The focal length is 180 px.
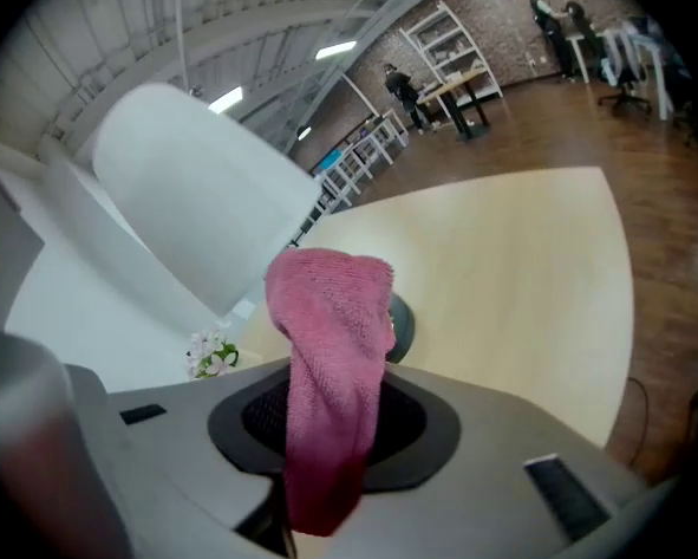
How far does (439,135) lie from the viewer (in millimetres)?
2443

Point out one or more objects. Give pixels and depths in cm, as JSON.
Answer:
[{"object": "cloth", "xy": [330, 359], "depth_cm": 6.4}]

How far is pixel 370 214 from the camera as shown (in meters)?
0.561

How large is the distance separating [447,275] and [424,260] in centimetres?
5.8

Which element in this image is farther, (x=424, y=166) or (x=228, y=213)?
(x=424, y=166)

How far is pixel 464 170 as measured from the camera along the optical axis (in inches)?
61.38

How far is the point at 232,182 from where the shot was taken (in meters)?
0.090

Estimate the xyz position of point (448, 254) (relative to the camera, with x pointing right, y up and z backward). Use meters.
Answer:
(0.167, 0.040, -0.278)

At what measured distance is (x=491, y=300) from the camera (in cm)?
19.3

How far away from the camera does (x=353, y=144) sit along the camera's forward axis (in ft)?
9.783

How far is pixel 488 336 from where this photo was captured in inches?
6.89

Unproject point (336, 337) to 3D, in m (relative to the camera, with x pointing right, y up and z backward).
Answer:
(-0.005, -0.022, -0.066)

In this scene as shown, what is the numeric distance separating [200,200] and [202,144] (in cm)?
4.1

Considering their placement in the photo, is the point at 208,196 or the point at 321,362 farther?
the point at 208,196

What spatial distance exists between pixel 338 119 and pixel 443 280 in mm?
5837

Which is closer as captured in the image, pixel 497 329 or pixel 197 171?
pixel 197 171

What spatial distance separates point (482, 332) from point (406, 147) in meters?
4.238

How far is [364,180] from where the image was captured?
3622mm
